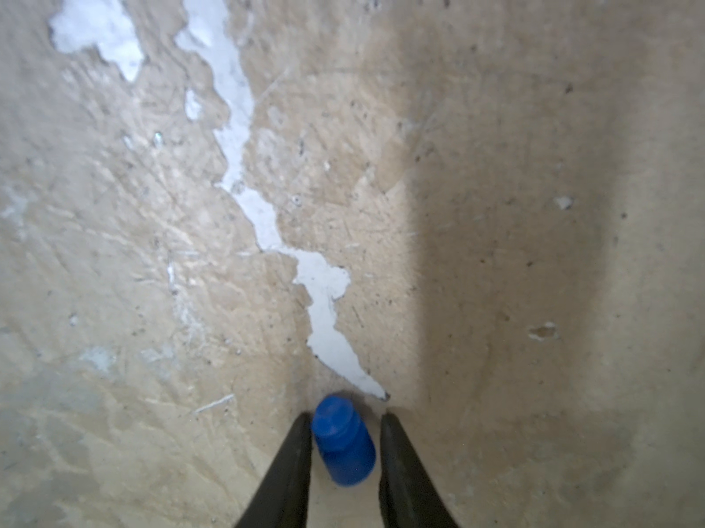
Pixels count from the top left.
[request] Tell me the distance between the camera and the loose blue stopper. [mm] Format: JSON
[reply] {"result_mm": 83}
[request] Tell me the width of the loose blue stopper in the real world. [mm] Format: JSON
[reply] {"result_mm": 15}
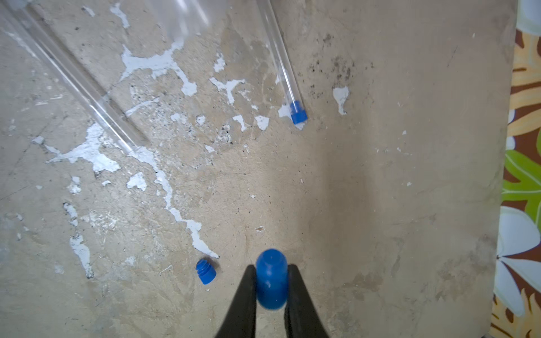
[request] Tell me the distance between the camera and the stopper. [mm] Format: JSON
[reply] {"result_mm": 79}
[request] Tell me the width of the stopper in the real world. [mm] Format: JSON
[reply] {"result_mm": 14}
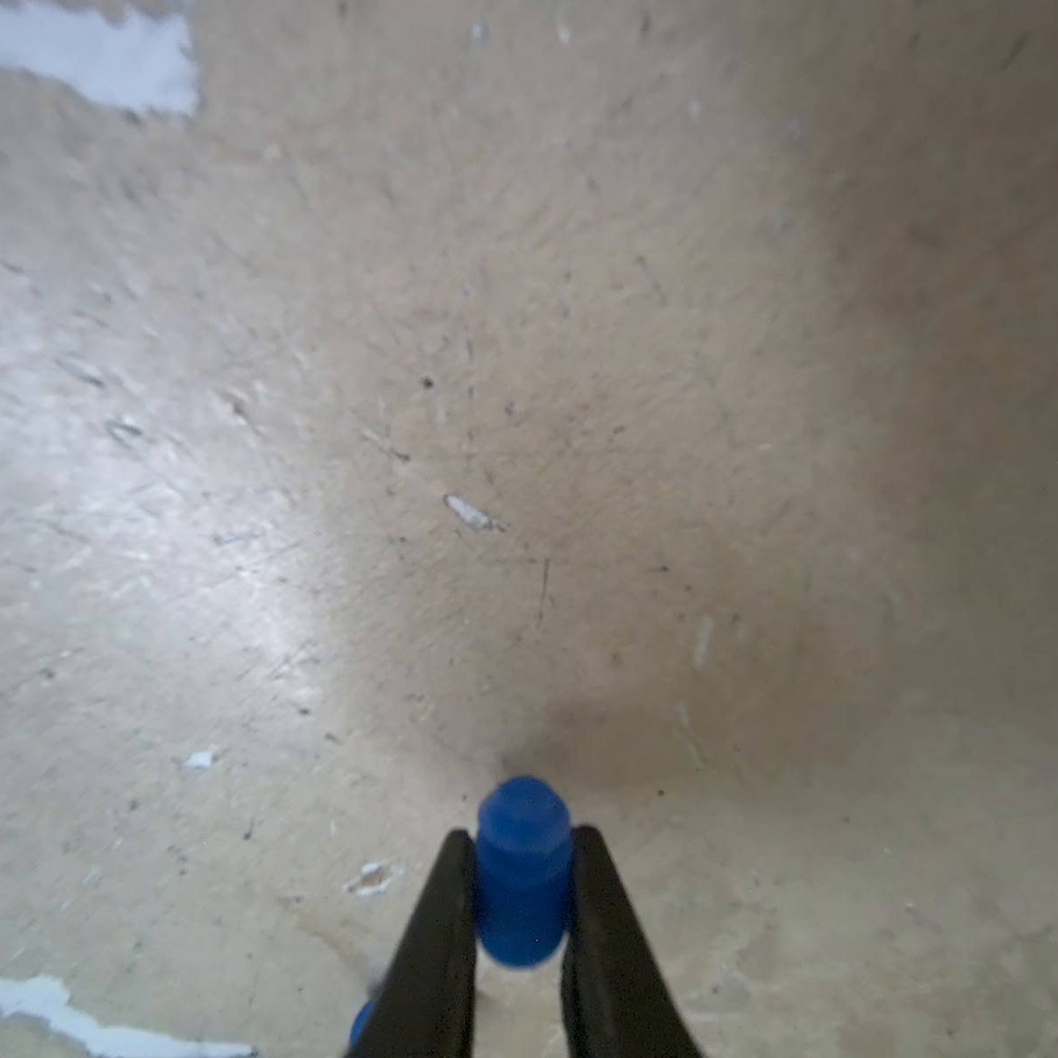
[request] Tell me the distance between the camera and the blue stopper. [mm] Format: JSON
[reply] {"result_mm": 82}
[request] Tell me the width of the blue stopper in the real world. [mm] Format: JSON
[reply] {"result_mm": 13}
